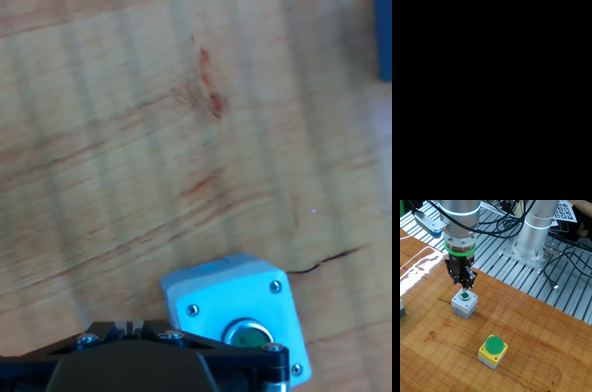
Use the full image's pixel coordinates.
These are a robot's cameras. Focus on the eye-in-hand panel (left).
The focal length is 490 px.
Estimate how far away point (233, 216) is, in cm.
37.0
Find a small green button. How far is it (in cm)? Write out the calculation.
Position in the image: (250, 338)
Endpoints: (233, 338), (268, 338)
Apparent span = 268 - 233 = 35 px
Real span: about 2.0 cm
Distance from the camera = focal length * real span / apparent span = 490 * 2.0 / 35 = 28.0 cm
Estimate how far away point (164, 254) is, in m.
0.367
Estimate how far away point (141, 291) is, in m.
0.367
